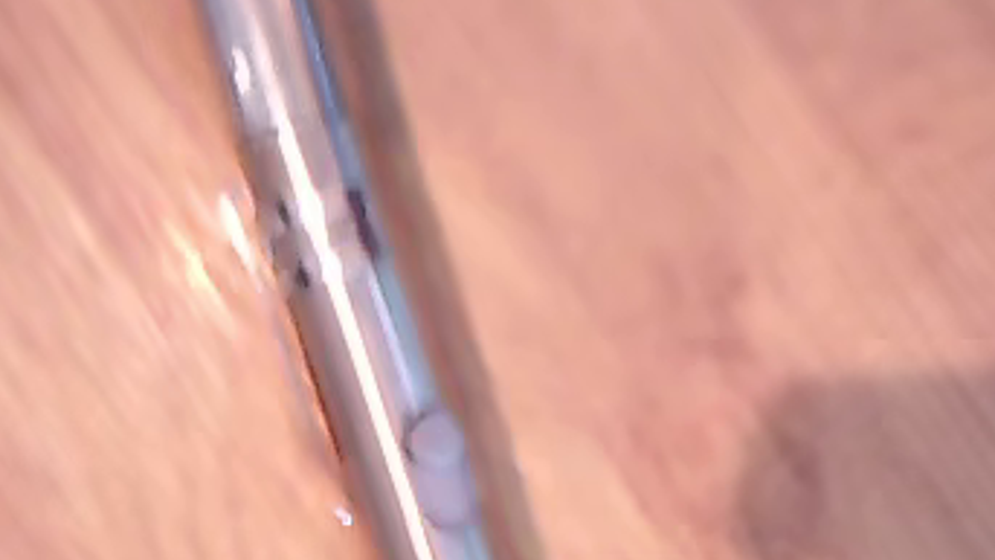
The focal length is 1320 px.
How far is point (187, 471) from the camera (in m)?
0.173
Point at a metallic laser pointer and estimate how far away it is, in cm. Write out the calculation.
Pixel: (398, 436)
Opposite edges: (322, 407), (429, 371)
Size in pixels = √((429 - 322)² + (407 - 371)²) = 113 px
Actual size ≈ 1.4 cm
Distance from the camera = focal length × actual size / size in pixels = 1320 × 1.4 / 113 = 16.4 cm
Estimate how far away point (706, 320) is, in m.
0.168
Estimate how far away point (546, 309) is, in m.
0.169
